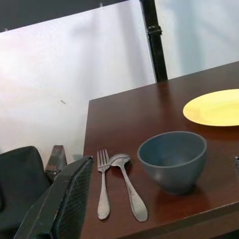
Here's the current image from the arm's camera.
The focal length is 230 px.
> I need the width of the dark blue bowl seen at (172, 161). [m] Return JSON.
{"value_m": 0.091}
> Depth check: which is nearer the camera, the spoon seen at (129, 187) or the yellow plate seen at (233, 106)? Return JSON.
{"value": "spoon"}
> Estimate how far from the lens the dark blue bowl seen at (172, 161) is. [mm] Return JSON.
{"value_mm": 343}
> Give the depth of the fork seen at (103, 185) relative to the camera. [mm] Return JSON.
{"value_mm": 367}
